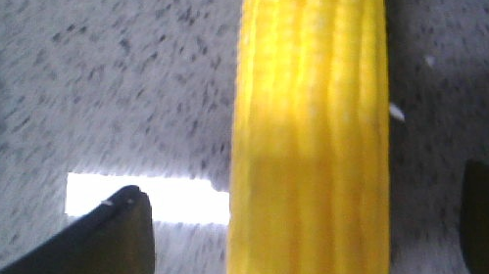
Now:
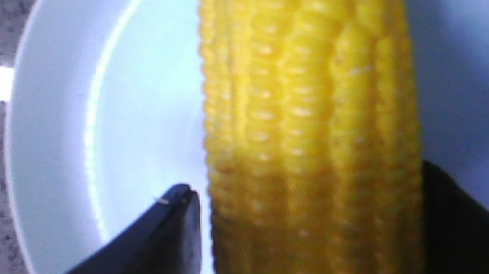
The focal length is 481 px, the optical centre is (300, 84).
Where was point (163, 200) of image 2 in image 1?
on the gripper
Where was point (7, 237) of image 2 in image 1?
out of view
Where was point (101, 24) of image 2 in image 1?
out of view
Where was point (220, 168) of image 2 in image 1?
moved
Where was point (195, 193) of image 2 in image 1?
on the gripper
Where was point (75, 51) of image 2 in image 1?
out of view
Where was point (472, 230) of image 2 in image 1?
on the gripper
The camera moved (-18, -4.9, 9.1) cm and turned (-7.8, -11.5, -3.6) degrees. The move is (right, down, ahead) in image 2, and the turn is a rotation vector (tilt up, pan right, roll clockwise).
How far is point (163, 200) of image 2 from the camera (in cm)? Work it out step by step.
Match in image 1: it moves with the camera, so can't triangulate
Depth: about 10.4 cm
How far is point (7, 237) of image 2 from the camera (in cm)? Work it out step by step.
Match in image 1: out of view, so can't triangulate
Depth: about 18.3 cm
